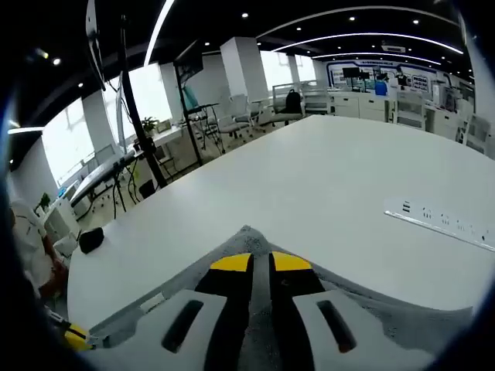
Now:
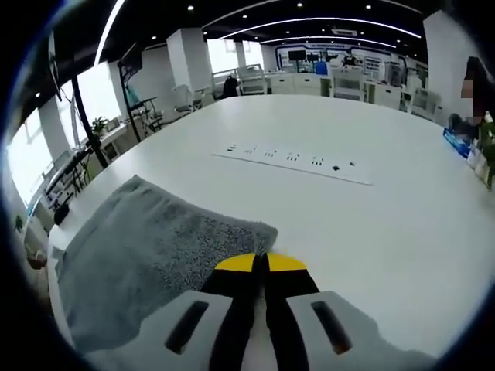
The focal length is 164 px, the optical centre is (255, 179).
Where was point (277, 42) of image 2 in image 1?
[328, 57]
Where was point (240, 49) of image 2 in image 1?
[293, 63]
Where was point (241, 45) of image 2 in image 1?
[294, 59]
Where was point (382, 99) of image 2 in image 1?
[441, 126]
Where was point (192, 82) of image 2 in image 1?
[249, 92]
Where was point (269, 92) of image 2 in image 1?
[332, 111]
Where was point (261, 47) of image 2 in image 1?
[312, 62]
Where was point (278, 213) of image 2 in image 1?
out of view
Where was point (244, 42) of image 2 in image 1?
[297, 57]
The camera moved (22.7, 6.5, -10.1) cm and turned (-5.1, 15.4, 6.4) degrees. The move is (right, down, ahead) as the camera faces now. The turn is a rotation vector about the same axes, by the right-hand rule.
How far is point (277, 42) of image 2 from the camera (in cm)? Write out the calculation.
Match in image 1: (328, 57)
Lens distortion: too large to triangulate
Estimated depth ≈ 494.7 cm
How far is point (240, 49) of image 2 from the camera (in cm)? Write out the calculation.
Match in image 1: (293, 63)
Lens distortion: too large to triangulate
Estimated depth ≈ 474.6 cm
